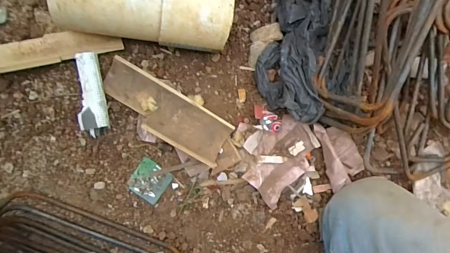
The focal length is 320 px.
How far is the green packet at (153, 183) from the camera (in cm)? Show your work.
Opposite edges: (135, 170), (164, 191)
True size: about 5.2 cm
Apparent size = sqrt((164 - 135)^2 + (191 - 170)^2) = 36 px
Depth = focal length * true size / apparent size = 320 * 5.2 / 36 = 46.2 cm
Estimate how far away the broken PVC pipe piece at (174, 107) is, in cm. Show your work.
Opposite edges: (105, 76), (221, 148)
True size: about 18.9 cm
Apparent size = sqrt((221 - 105)^2 + (148 - 76)^2) = 137 px
Depth = focal length * true size / apparent size = 320 * 18.9 / 137 = 44.1 cm
